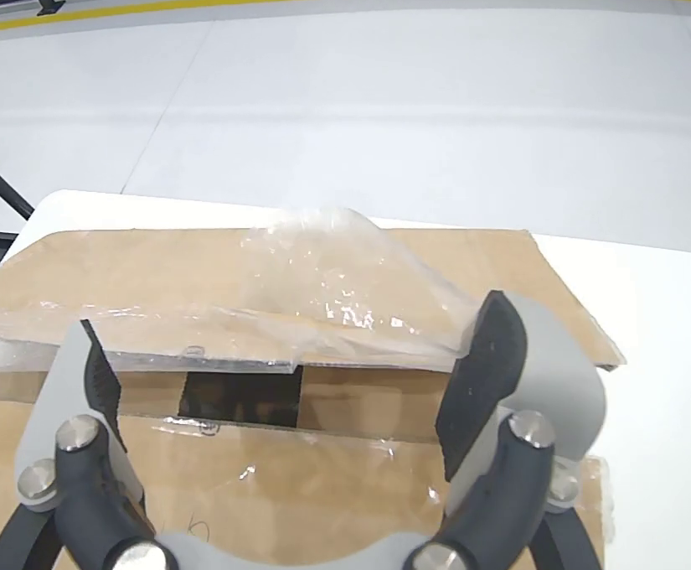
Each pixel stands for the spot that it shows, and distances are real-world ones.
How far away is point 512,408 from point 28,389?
0.808 feet

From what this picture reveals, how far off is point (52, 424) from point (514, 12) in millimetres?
2100

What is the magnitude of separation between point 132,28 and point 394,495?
2.409m

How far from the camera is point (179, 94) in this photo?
1.562m

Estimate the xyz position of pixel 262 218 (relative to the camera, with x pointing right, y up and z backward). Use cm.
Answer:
(-9.9, 7.1, -45.9)

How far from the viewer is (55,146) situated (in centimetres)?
145.9

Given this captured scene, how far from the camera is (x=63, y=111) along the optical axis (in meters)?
1.563

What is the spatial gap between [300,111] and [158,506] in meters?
1.481

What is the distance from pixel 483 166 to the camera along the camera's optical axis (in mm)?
1284

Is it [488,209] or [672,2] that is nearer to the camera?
[488,209]

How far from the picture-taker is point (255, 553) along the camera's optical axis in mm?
161

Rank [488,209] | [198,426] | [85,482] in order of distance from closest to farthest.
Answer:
[85,482] < [198,426] < [488,209]

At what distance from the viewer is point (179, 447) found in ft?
0.581

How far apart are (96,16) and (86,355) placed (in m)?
2.651

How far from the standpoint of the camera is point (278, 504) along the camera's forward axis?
16.8 centimetres

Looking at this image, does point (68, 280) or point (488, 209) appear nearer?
point (68, 280)

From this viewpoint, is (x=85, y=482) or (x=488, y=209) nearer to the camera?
(x=85, y=482)

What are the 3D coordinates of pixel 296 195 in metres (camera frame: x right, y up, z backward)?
(-0.163, 0.267, -1.265)

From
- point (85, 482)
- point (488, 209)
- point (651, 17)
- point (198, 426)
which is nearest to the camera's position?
point (85, 482)

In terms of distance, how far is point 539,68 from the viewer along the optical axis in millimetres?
1493

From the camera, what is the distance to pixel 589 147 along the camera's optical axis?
51.25 inches

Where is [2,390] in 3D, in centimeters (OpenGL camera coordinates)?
(-19.4, -6.1, -20.8)

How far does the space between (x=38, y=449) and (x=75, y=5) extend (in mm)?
2896
